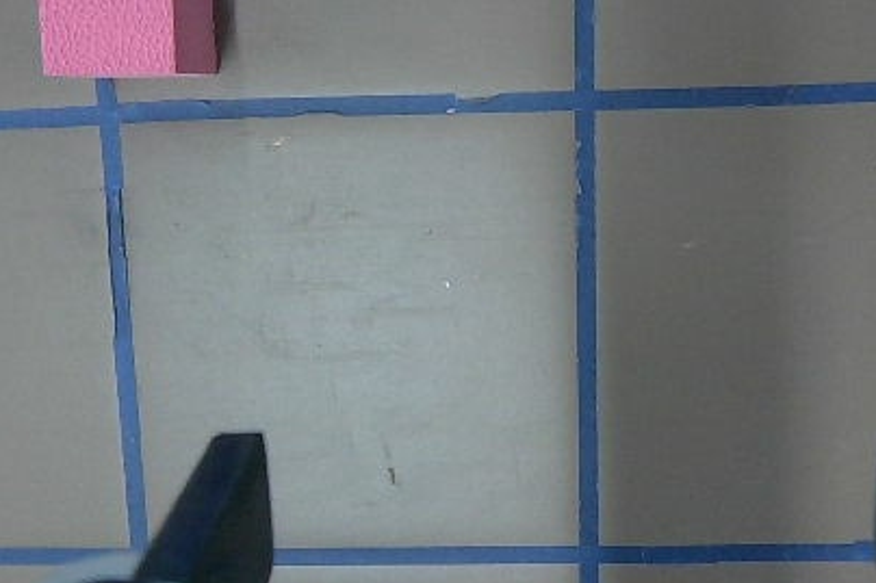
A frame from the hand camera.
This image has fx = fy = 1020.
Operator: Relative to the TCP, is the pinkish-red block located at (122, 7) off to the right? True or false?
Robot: false
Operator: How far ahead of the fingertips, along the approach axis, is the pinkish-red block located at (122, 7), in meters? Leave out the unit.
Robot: 0.300
